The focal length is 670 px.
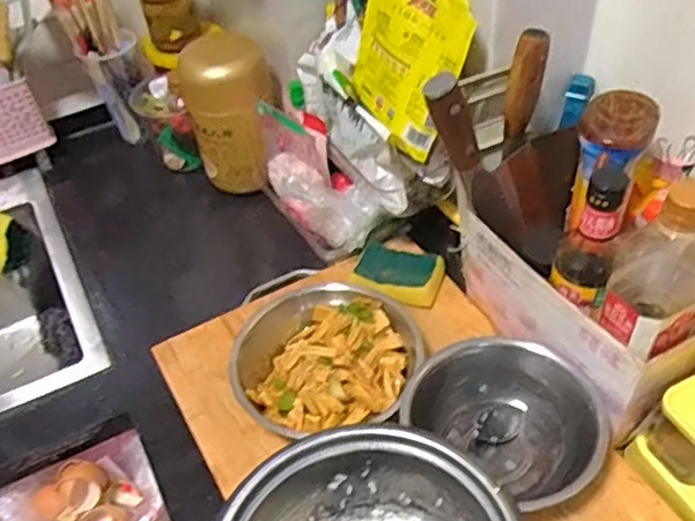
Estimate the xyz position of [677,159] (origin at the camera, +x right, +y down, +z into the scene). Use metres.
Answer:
(0.317, -0.094, 0.652)

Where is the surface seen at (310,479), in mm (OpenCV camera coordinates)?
(-30, 179, 526)

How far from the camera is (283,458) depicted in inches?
20.04

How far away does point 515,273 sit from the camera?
65.6 cm

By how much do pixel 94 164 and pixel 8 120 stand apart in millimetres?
163

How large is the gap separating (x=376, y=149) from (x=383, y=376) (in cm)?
24.3

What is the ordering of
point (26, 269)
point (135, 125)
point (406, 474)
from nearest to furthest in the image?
1. point (406, 474)
2. point (26, 269)
3. point (135, 125)

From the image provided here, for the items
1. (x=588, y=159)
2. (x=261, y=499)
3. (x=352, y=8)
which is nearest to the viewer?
(x=261, y=499)

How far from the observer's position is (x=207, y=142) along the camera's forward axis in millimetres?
887

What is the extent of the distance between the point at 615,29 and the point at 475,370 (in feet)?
1.20

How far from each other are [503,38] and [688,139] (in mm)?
200

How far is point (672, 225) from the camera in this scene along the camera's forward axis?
1.628 feet

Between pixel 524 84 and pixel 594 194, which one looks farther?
pixel 524 84

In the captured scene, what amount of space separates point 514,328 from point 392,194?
0.648 feet

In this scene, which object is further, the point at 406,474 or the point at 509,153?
the point at 509,153

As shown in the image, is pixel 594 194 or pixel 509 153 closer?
pixel 594 194

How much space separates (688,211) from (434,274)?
309 millimetres

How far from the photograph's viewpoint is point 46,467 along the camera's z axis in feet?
2.30

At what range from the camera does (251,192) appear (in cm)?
92.3

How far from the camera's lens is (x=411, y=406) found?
614 millimetres

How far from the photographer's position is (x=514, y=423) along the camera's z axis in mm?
629

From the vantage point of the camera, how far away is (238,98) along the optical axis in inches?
34.34

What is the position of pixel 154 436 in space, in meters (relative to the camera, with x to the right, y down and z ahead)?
(-0.202, 0.186, 0.691)
